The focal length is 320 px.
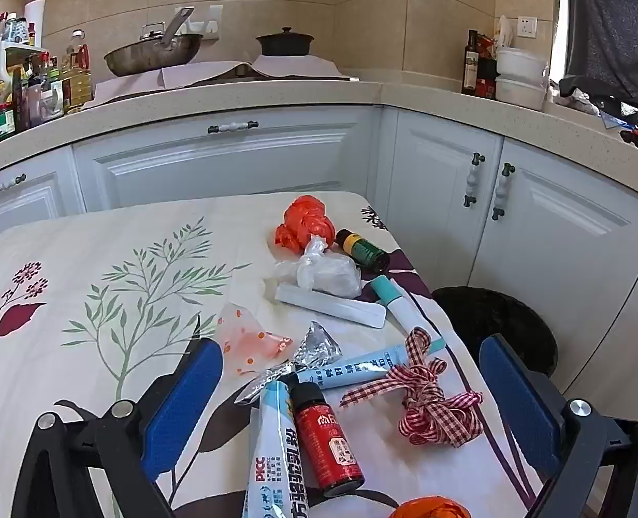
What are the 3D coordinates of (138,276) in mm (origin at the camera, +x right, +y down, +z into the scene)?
(-194, 19, 301)

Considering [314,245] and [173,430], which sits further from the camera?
[314,245]

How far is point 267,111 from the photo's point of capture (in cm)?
67.5

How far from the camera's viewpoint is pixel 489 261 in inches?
23.83

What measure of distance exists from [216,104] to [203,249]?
0.425 m

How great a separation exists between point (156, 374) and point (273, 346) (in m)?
0.092

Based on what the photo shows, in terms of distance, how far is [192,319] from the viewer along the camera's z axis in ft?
0.832

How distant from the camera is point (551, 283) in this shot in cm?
47.0

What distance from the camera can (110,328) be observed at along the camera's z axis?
0.768 ft

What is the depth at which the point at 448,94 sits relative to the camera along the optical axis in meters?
0.555

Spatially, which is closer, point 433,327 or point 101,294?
point 433,327

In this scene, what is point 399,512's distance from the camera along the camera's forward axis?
0.340 ft

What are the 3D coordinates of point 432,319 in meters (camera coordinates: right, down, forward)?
(0.095, 0.052, 0.253)

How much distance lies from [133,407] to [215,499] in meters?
0.111

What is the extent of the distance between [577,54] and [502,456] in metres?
1.237

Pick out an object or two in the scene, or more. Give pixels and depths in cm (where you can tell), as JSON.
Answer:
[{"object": "red bottle", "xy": [326, 441], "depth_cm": 14.6}, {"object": "table", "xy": [60, 278]}]

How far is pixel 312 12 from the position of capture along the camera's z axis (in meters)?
1.017

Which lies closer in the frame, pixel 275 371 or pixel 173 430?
pixel 173 430
